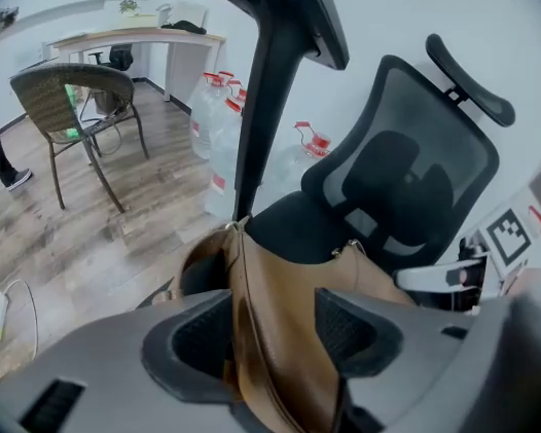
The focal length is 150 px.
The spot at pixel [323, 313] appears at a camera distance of 8cm.
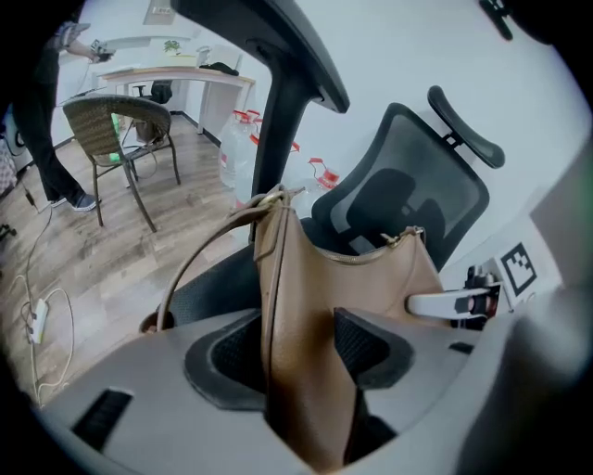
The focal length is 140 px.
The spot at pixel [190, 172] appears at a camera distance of 91cm.
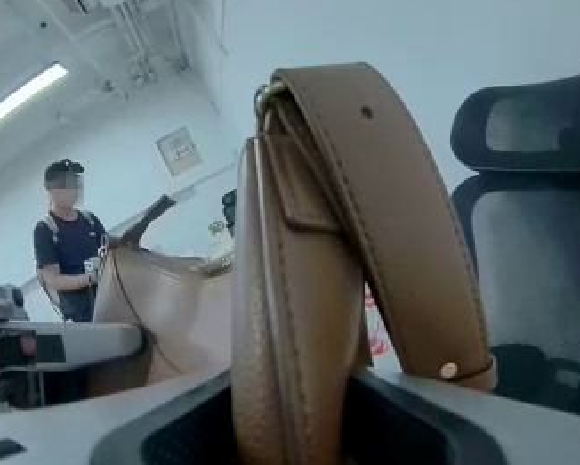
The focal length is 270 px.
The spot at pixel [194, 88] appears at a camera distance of 350cm.
